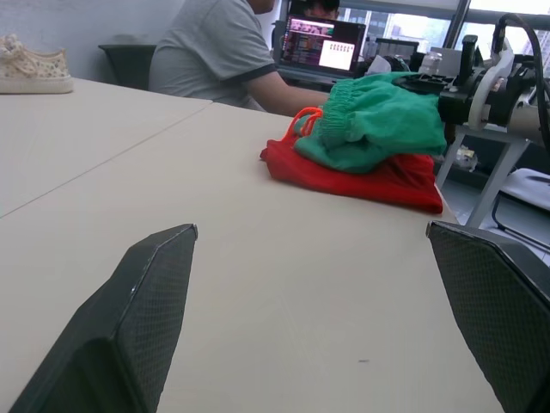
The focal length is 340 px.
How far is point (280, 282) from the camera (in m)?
0.230
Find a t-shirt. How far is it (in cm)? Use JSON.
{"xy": [212, 49], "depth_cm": 87.8}
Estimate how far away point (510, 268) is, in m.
0.067
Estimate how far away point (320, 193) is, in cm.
37.7
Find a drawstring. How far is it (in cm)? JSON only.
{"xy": [315, 112], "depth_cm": 44.1}
